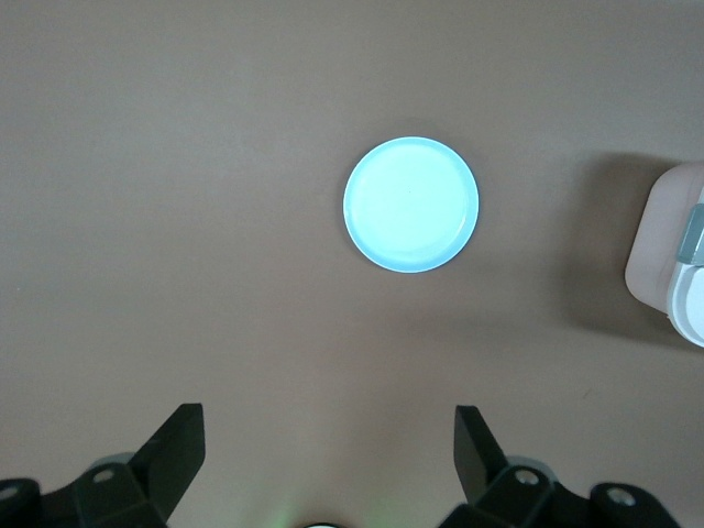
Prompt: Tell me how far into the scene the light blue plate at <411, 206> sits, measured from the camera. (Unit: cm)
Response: It's 60.1 cm away.

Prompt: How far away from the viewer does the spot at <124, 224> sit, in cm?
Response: Depth: 62.5 cm.

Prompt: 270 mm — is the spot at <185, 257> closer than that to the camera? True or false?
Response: false

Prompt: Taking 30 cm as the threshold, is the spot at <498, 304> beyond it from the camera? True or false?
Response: true

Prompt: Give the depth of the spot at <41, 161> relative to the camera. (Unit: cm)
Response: The spot at <41, 161> sits about 61.4 cm away.

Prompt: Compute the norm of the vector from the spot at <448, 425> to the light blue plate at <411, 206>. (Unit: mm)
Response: ~343 mm

